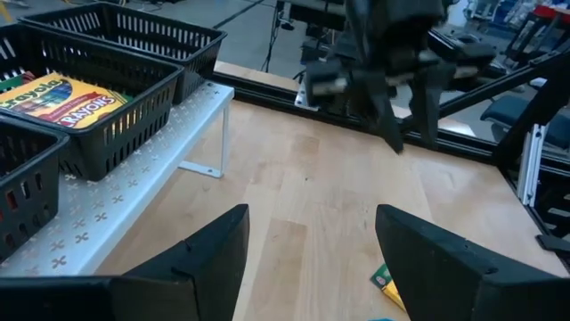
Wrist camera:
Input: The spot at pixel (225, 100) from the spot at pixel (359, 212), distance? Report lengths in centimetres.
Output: About 24.0 cm.
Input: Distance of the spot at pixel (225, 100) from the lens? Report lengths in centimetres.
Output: Maybe 32.7 cm.
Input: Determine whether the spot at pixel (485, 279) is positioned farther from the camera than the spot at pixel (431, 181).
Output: No.
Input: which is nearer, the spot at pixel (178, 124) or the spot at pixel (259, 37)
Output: I'd say the spot at pixel (178, 124).
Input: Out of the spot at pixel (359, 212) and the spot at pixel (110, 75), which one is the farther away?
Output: The spot at pixel (359, 212).
